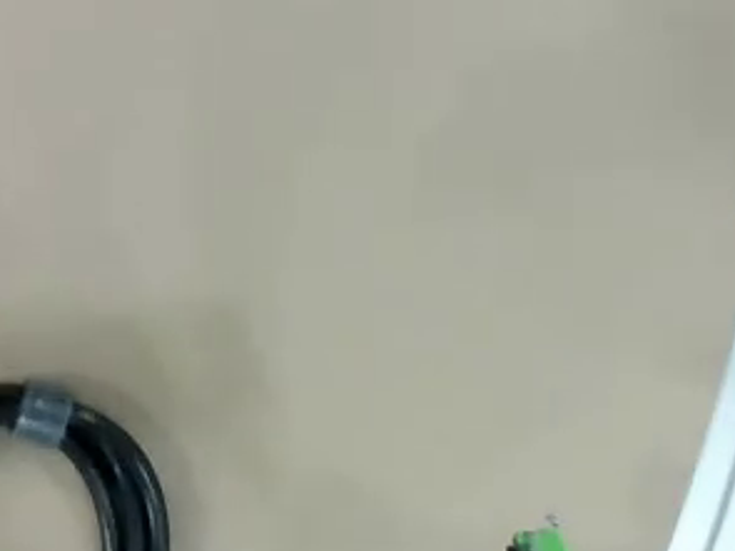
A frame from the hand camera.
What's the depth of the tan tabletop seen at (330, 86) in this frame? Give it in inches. Seen from the camera, the tan tabletop seen at (330, 86) lies at a depth of 10.1 in.
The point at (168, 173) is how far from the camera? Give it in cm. The point at (168, 173) appears at a camera distance of 24.3 cm.
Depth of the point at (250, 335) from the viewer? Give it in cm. From the viewpoint of this photo, the point at (250, 335) is 24.7 cm away.
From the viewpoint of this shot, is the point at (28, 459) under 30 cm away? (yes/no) yes
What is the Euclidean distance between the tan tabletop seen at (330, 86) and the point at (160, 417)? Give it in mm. A straight line from the tan tabletop seen at (330, 86) to the point at (160, 417) would be 105 mm long.
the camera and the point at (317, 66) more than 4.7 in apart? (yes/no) yes
